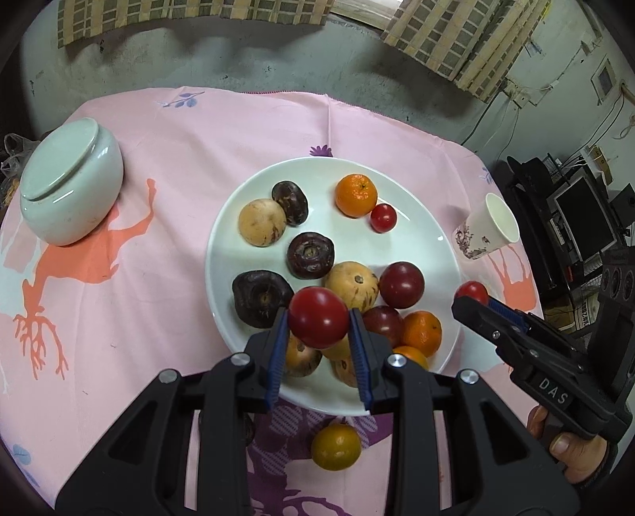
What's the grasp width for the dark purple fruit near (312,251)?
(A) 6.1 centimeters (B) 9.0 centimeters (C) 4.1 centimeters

C

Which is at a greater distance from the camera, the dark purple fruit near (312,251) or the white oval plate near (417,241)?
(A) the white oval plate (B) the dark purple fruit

A

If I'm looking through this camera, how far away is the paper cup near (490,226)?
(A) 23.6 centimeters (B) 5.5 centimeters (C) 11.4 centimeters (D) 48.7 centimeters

A

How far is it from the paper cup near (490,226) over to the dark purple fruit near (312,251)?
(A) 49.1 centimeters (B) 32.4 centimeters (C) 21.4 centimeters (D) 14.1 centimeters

C

